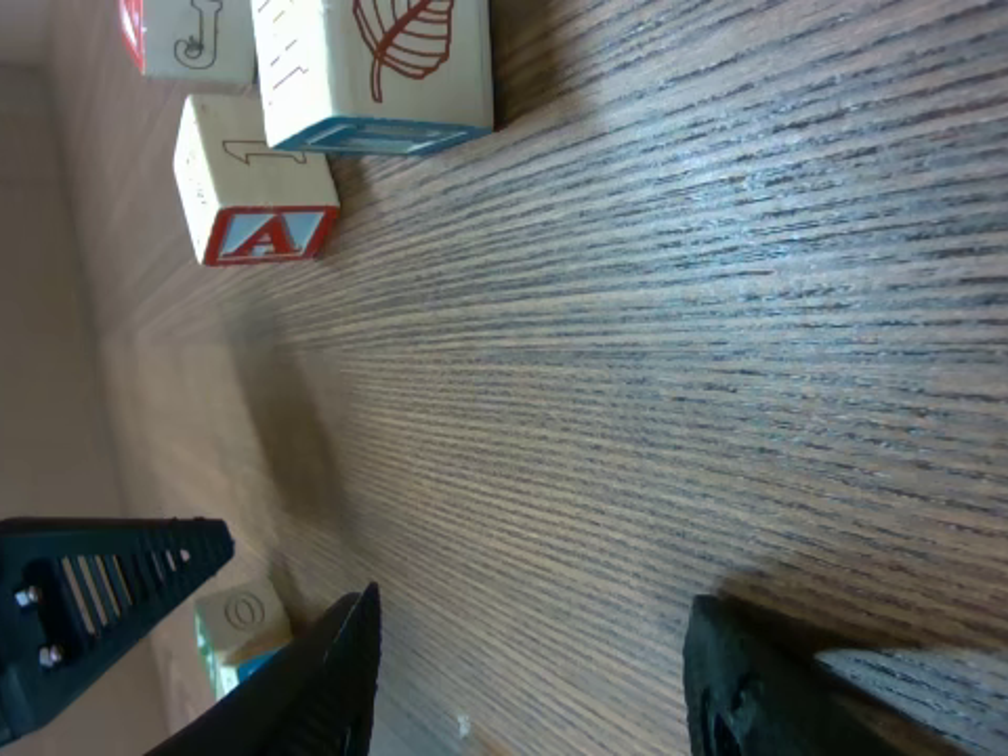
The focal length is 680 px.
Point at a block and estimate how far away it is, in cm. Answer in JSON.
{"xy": [376, 64], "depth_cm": 10.0}
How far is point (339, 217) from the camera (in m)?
0.169
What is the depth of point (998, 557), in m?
0.065
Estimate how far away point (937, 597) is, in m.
0.070
